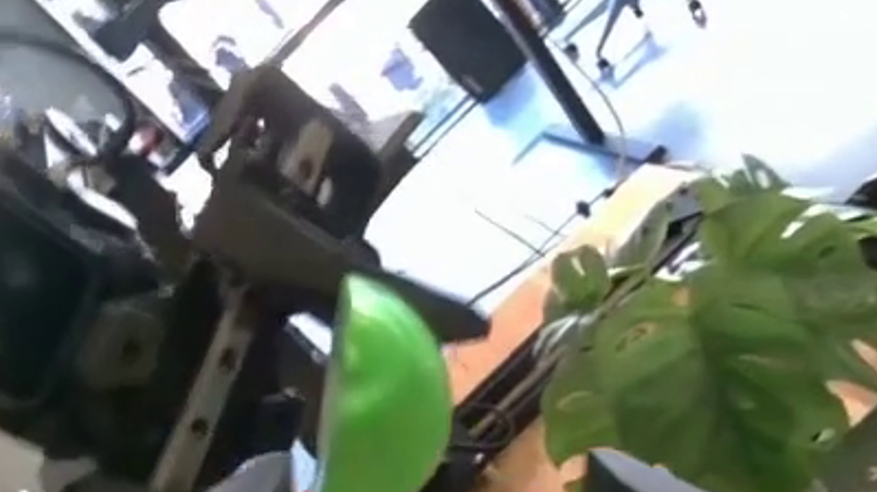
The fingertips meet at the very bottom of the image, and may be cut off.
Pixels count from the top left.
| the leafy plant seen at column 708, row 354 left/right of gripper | right |
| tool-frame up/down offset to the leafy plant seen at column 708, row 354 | down: 0.049 m |
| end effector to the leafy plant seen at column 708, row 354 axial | 0.183 m |
